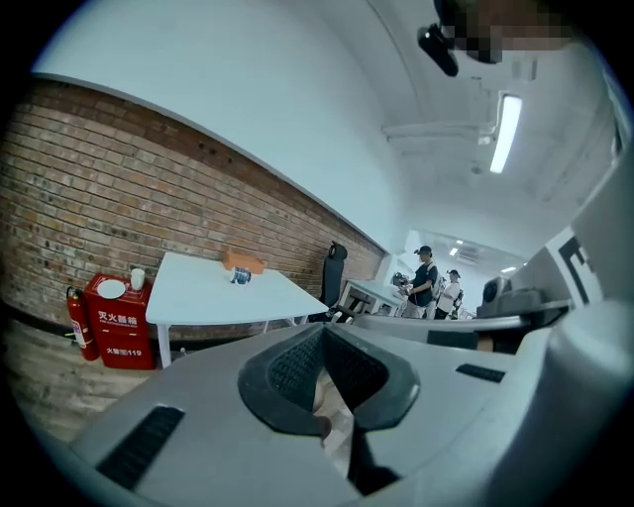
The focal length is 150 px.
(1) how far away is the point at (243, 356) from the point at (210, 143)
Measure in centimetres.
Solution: It comes to 104.6 cm.
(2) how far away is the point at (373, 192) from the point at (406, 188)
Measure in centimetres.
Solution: It comes to 145.5 cm.
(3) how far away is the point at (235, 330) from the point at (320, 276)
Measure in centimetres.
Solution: It comes to 98.8 cm.
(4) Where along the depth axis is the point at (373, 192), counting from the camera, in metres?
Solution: Around 1.714 m.
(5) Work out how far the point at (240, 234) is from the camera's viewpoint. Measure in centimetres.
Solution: Roughly 91.6 cm from the viewpoint.
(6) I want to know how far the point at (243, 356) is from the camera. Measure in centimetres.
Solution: 6.2 cm, roughly.
